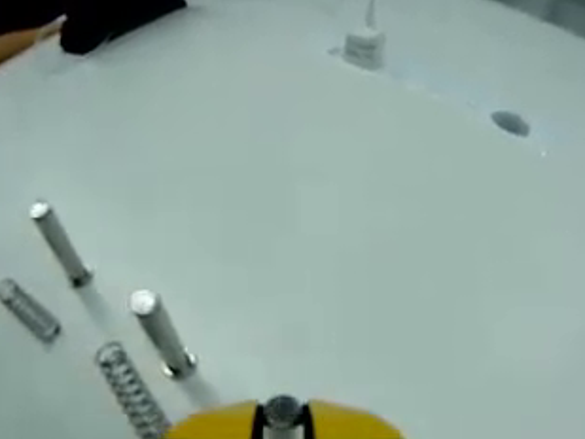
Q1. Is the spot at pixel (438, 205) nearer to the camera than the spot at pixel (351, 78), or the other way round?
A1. The spot at pixel (438, 205)

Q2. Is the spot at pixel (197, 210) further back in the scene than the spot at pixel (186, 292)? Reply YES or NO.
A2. YES

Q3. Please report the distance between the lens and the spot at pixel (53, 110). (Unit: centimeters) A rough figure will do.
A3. 36 centimetres

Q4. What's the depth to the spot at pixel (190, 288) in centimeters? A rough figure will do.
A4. 21 centimetres

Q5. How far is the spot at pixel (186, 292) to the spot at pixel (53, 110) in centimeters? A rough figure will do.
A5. 29 centimetres

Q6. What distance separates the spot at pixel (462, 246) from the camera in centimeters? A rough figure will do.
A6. 23 centimetres

